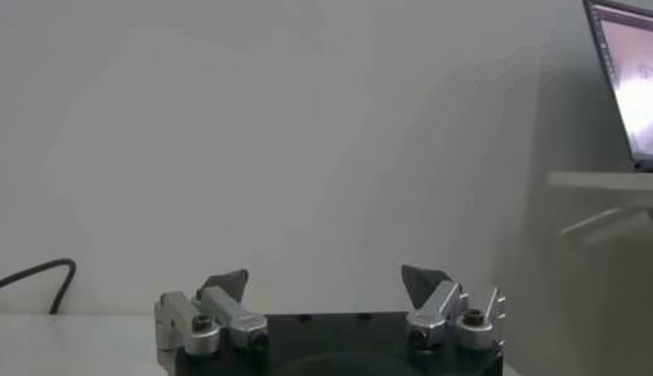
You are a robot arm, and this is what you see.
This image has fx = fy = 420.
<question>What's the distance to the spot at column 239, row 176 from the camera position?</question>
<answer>About 52.8 centimeters.</answer>
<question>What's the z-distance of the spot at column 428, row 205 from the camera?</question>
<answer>About 59.1 centimeters.</answer>
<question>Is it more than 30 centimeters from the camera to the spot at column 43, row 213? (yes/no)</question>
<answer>Yes.</answer>
